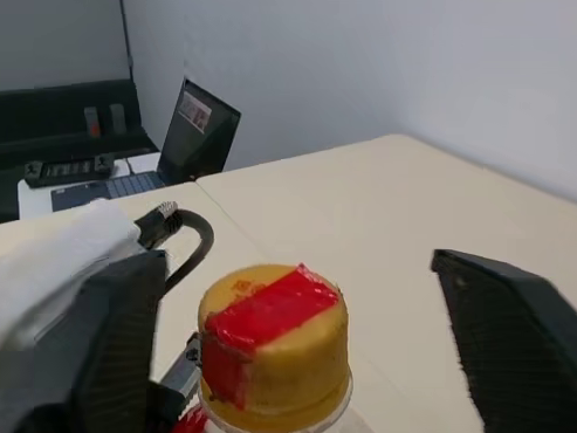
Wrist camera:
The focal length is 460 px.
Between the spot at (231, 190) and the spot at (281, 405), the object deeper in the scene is the spot at (231, 190).
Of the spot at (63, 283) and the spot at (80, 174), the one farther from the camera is the spot at (80, 174).
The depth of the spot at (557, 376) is 2.7in.
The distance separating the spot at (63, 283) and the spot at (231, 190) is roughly 21.1in.
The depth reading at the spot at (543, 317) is 2.8in.
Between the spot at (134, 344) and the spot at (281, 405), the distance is 1.1in.
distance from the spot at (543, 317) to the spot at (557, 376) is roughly 0.3in
